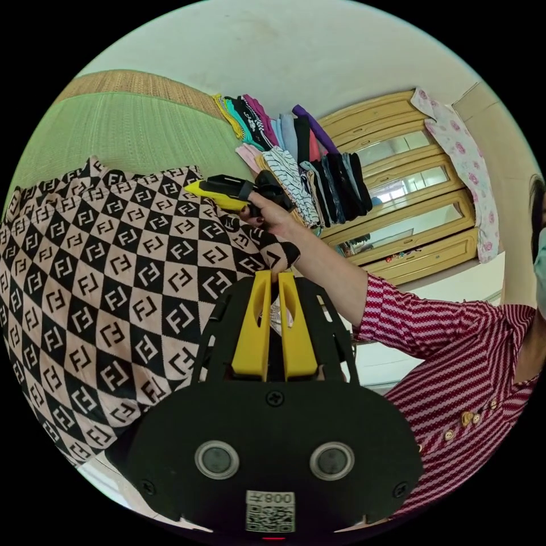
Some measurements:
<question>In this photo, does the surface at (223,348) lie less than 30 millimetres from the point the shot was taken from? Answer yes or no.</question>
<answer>No</answer>
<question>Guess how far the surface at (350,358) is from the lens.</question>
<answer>65 millimetres</answer>
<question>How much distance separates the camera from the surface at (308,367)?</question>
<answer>62 millimetres</answer>
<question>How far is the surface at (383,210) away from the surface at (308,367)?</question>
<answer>1570 millimetres</answer>
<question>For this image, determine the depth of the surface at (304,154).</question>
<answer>841 millimetres</answer>
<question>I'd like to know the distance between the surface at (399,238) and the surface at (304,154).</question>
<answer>1102 millimetres</answer>
